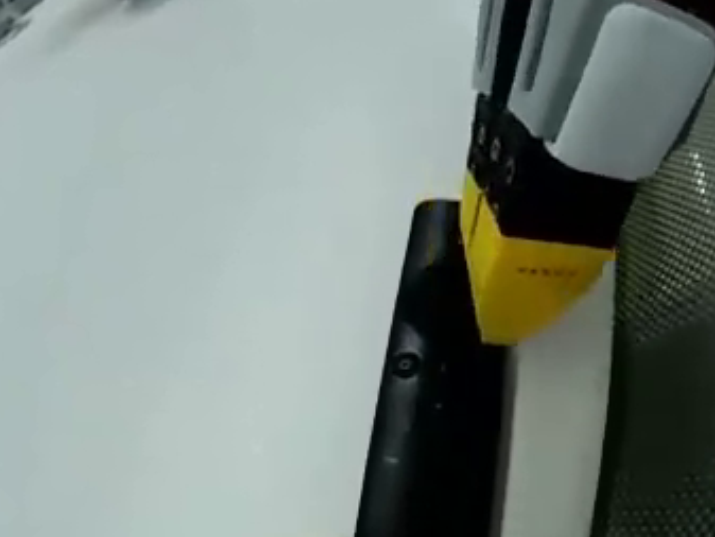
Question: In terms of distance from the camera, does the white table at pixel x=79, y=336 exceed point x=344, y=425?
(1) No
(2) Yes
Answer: 2

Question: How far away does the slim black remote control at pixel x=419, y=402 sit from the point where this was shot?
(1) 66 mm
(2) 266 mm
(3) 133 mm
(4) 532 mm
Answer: 3

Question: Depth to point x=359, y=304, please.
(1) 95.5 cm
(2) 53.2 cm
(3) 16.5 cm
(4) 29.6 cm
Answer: 3

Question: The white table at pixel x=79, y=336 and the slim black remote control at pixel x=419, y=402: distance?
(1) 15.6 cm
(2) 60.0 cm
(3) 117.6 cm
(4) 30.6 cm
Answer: 1

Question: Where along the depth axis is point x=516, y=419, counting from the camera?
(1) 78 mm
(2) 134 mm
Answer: 2

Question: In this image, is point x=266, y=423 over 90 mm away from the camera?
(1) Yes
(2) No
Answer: 1

